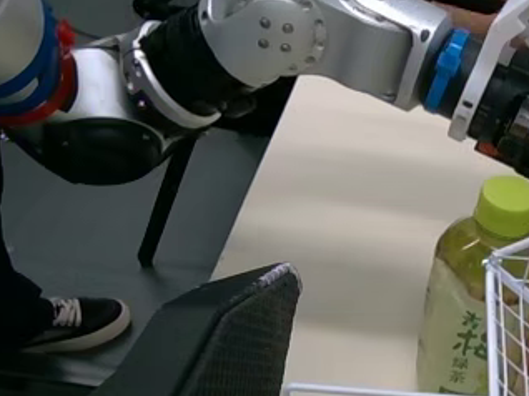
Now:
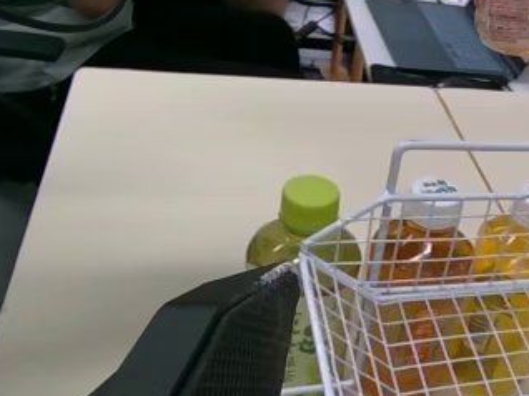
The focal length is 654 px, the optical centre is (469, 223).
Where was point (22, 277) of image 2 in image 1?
[241, 230]
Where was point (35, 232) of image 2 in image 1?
[258, 190]
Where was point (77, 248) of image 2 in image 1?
[290, 211]
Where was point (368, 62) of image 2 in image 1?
out of view
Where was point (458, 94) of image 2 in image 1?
out of view
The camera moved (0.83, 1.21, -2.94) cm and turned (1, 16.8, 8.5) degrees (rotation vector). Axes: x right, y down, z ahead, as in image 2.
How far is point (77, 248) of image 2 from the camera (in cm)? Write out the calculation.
Match in image 1: (290, 211)
Lens distortion: small
Corrected for the turn = (290, 211) rotated by (-1, -16.8, -8.5) degrees = (60, 267)
Shift in y = 267 - 248 = 19 px
Pixels from centre = 267 - 223 = 44 px
Depth = (focal length * move down - pixels from centre * move ahead) / shift = (654 * 1.21 - 44 * (-2.94)) / 19 = (791.34 - (-129.36)) / 19 = 920.7 / 19 = 48.5 cm
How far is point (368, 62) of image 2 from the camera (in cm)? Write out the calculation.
Match in image 1: out of view, so can't triangulate
Depth ≈ 118.2 cm
